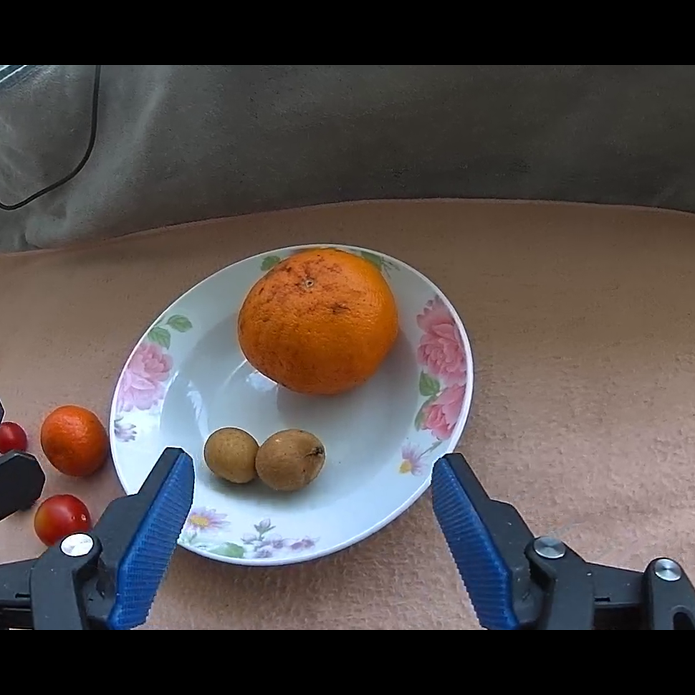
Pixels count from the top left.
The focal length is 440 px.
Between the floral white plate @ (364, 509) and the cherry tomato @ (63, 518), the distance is 15.2 cm.
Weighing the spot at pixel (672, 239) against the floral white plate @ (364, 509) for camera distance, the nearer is the floral white plate @ (364, 509).
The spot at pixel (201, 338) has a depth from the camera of 24.6 cm.
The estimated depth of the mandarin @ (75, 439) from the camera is 20.1 cm.
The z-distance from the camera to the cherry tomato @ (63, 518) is 17.7 cm.
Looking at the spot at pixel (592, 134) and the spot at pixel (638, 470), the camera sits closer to the spot at pixel (638, 470).
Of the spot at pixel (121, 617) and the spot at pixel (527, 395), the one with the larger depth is the spot at pixel (527, 395).
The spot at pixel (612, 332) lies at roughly 21.0 cm from the camera.
